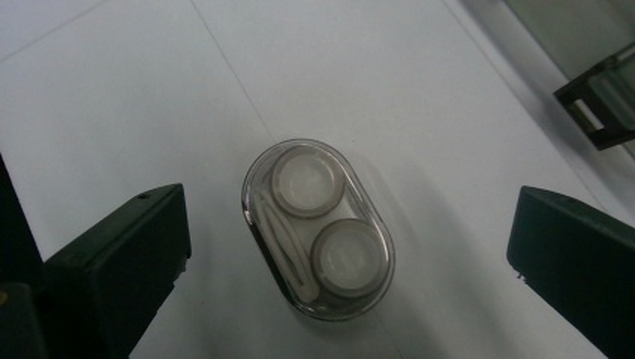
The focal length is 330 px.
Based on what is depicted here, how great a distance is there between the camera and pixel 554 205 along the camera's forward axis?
0.247ft

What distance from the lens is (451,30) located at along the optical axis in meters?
0.137

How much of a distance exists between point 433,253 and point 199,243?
0.092 meters

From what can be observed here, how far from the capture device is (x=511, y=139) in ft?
0.417

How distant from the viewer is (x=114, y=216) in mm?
72

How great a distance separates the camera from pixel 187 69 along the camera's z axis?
14.3 centimetres

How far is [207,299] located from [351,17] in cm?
13.2

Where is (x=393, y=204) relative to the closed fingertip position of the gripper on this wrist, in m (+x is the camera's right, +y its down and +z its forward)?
(0.021, 0.003, 0.015)

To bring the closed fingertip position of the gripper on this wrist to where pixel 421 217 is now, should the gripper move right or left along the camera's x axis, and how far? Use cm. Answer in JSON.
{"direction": "right", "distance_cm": 3.2}

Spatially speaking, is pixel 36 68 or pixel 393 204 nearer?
pixel 393 204

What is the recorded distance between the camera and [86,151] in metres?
0.141

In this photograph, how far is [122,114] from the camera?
0.142 m

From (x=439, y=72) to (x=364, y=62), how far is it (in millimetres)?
31

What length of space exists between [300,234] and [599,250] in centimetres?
7.8

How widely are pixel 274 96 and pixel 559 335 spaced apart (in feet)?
0.461

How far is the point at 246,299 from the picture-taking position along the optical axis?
0.126 metres

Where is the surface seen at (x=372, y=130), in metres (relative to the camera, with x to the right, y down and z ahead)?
(0.022, -0.020, 0.133)

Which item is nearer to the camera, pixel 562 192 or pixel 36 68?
pixel 562 192

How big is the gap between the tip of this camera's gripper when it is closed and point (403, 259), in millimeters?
36

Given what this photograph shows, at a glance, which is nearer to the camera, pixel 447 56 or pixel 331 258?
pixel 331 258

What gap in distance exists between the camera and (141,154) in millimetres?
139

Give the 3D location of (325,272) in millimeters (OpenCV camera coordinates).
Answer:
(3, 31, 108)

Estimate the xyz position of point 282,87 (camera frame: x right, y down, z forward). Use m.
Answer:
(-0.015, -0.039, 0.139)

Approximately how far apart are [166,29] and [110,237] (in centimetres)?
11.9

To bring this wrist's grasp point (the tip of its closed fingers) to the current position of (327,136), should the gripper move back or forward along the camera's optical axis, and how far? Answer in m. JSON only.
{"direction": "forward", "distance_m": 0.021}
